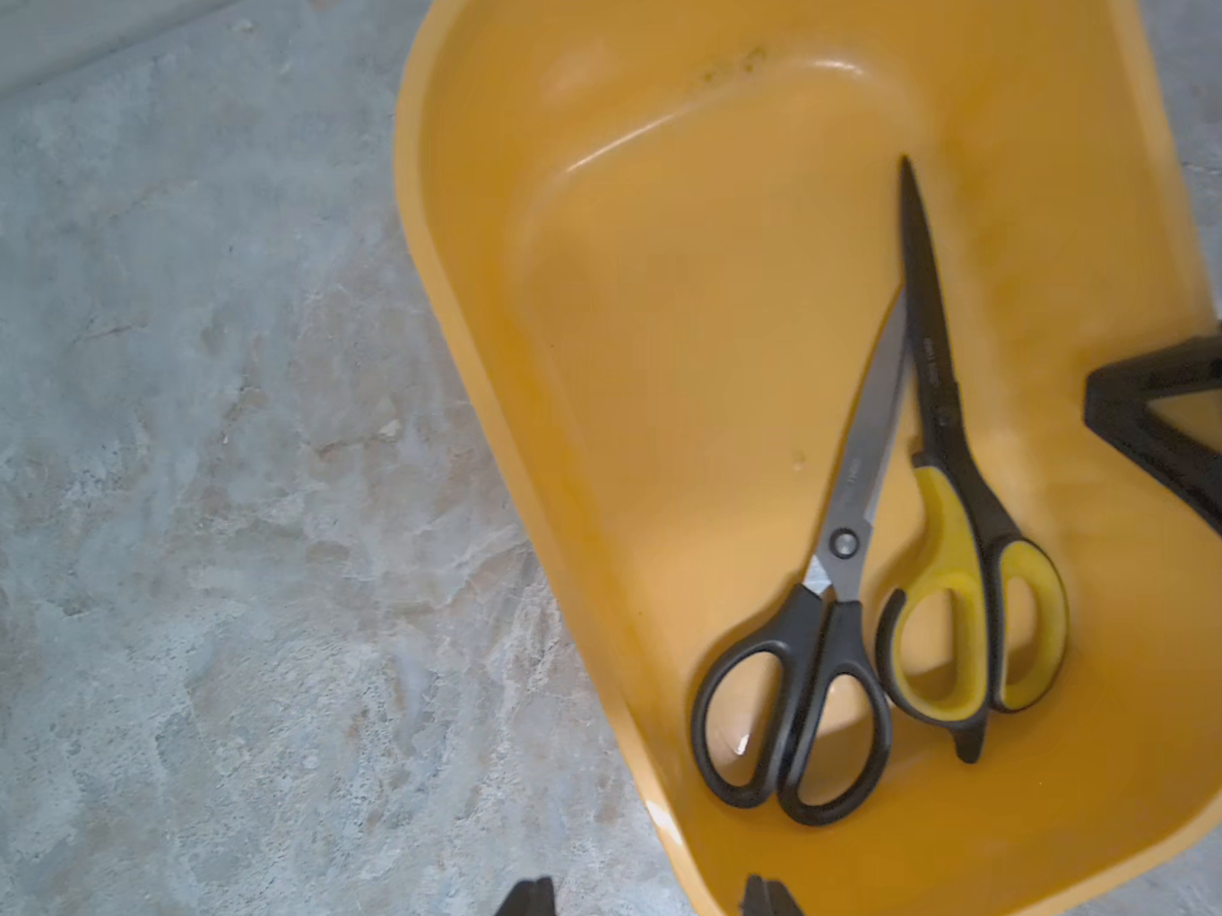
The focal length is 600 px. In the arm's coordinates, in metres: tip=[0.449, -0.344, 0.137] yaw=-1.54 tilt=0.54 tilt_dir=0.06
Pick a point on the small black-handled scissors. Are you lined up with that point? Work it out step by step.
Small black-handled scissors: pixel (810, 636)
Spot straight below the gripper: (666, 782)
Error right in the image ≈ 0.048 m
Error up in the image ≈ 0.030 m
Image right, in the arm's axes = (cos(yaw), sin(yaw)) = (cos(-1.54), sin(-1.54)) = (0.031, -1.000)
Image up, in the arm's axes = (-sin(yaw), cos(yaw)) = (1.000, 0.031)
Move = error right · image right + error up · image up = 0.048 · (0.031, -1.000) + 0.030 · (1.000, 0.031) = (0.031, -0.047) m
Target = tip + move = (0.449, -0.344) + (0.031, -0.047) = (0.480, -0.391) m
Distance to move = √(0.031² + (-0.047)²) = 0.056 m
Lined up (within 0.02 m)? 0.056 ≥ 0.02, so no
